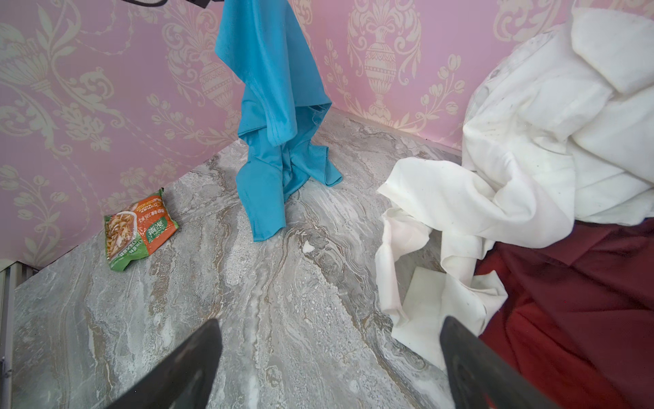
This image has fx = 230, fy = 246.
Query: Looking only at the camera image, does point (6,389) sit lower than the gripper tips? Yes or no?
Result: Yes.
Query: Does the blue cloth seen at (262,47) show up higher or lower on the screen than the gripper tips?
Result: The blue cloth seen at (262,47) is higher in the image.
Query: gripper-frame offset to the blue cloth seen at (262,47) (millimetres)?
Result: The TCP reaches the blue cloth seen at (262,47) after a tool-frame translation of 75 mm to the left, 116 mm up and 258 mm forward.
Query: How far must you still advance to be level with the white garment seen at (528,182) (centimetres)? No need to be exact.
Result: 13 cm ahead.
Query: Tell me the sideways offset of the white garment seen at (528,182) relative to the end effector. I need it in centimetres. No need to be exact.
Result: 19 cm to the right or so.
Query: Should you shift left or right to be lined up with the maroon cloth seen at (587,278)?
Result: Right!
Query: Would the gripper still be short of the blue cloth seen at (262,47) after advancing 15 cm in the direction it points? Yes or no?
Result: Yes.
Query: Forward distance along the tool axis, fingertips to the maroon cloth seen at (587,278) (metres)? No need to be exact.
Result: About 0.10 m, forward only.
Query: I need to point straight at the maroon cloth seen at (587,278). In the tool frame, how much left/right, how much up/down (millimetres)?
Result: The gripper should go 255 mm to the right and 78 mm down.
